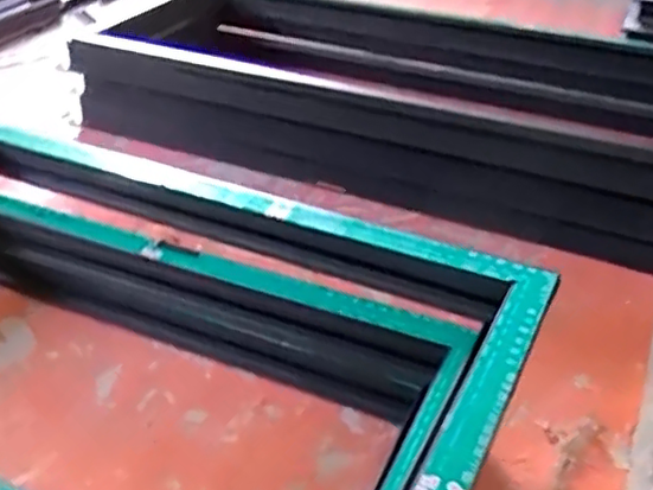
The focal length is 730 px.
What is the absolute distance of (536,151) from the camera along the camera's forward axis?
50.20 inches

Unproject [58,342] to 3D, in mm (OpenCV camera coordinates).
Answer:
(-387, 141, 1044)

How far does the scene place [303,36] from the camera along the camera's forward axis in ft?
6.514

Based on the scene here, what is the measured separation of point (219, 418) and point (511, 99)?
3.693 feet

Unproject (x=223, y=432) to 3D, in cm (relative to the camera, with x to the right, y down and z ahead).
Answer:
(-13.5, 24.5, 94.1)

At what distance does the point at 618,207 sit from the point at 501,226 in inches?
8.04

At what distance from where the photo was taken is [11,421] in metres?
0.959

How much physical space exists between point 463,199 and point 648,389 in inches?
19.50

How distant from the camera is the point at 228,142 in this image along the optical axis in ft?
5.128

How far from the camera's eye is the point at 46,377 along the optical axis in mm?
1001

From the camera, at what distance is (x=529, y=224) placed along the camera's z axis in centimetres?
132.2

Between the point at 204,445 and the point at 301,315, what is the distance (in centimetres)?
21.0

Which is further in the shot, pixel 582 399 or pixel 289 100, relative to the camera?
pixel 289 100

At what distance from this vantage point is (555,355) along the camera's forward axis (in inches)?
41.14

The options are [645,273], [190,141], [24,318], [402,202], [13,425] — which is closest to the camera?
[13,425]

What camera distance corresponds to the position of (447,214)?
137.7 cm

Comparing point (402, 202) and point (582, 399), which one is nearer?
point (582, 399)

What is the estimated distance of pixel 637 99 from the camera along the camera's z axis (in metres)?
1.562

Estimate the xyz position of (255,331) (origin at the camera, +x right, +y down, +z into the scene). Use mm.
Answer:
(-99, 121, 1006)

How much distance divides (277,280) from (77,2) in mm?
1789

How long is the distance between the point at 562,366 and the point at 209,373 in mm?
498

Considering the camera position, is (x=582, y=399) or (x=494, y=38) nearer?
(x=582, y=399)

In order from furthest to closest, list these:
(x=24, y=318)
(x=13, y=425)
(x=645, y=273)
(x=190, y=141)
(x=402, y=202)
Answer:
(x=190, y=141), (x=402, y=202), (x=645, y=273), (x=24, y=318), (x=13, y=425)
